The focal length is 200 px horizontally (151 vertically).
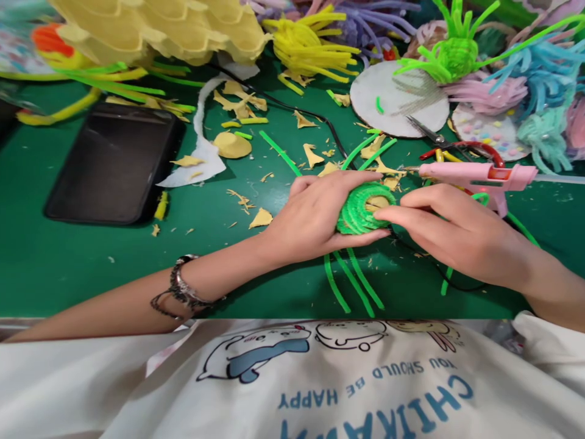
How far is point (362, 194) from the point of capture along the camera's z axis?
0.137 m

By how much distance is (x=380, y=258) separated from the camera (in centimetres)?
20.9

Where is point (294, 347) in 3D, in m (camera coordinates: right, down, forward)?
(0.003, 0.132, 0.162)

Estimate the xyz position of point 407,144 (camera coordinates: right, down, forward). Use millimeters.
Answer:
(152, -135, 234)

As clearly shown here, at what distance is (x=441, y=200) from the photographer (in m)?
0.089

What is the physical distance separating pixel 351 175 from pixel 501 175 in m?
0.155

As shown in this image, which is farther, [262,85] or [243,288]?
[262,85]

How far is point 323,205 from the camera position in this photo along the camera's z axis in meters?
0.142

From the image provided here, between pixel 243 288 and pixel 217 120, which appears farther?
pixel 217 120

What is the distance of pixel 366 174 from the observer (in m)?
0.137

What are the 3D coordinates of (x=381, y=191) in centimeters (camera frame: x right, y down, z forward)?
(7.0, -3.0, 14.5)

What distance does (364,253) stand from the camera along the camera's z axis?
21.3cm

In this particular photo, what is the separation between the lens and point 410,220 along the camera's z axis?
0.103m

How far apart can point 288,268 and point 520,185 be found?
25.3 centimetres

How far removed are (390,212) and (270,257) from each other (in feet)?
0.347

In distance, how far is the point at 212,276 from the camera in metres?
0.185

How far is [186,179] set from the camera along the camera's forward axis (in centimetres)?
25.7

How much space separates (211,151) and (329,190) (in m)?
0.176

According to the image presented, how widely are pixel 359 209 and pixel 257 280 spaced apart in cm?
15.3

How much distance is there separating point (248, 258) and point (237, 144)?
167 millimetres
